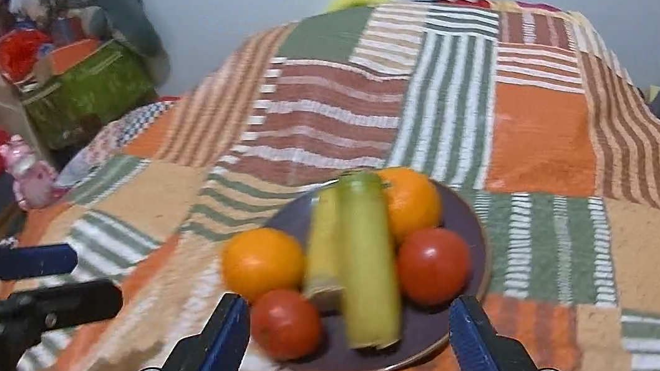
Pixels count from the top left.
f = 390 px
**Along the horizontal axis of the image, is the tomato seen at (432, 261) left or right of the small orange seen at (262, 261)?**
Right.

**left or right: which way should the pink toy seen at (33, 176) move to be centred horizontally in the shot?**
Right.

**What displacement of the dark round plate seen at (425, 328), in camera-frame left/right, up/down and forward/back, would make it coincide with the tomato seen at (432, 261)? Measure in cm. Roughly is fine.**
Right 0 centimetres; up 4 centimetres; back 0 centimetres.

**In comparison to the dark round plate seen at (425, 328), how is the pink toy placed relative to the camera: closer or farther?**
Farther.

